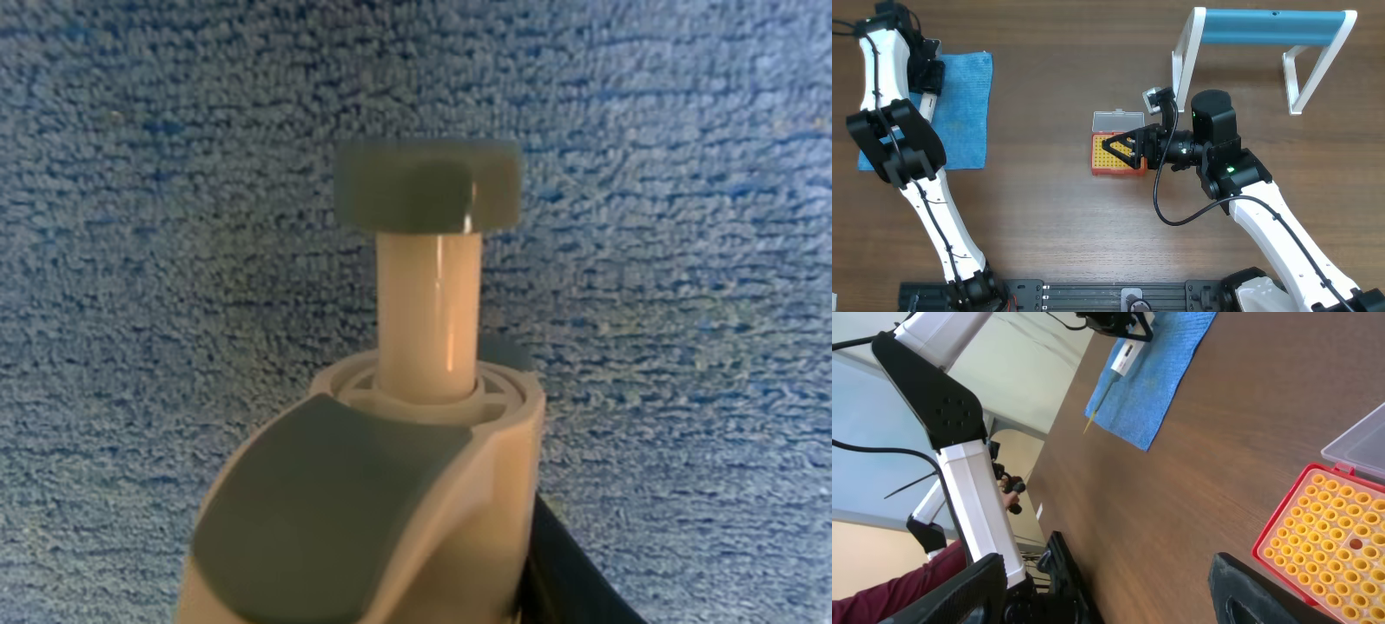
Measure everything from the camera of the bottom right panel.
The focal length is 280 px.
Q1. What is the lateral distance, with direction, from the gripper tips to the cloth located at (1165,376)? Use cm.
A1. 9.0 to the right

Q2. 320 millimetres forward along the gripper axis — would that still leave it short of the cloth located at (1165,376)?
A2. yes

